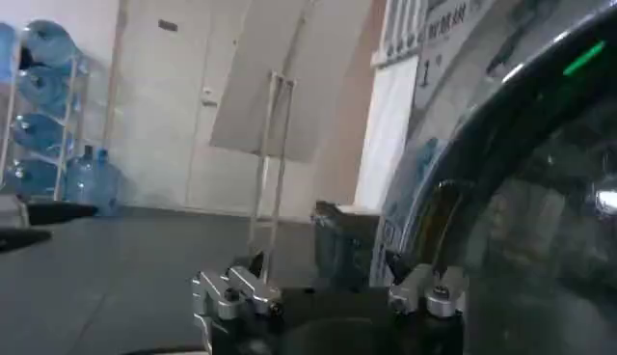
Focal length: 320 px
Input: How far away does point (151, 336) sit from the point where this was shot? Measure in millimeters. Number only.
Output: 932
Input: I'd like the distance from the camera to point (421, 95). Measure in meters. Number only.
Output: 0.410
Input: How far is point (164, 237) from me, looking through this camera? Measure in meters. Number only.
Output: 2.017
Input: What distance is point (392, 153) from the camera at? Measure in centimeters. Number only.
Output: 186.7
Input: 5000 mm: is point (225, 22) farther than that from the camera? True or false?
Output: False.
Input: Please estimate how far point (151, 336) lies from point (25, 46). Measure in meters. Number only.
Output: 2.459
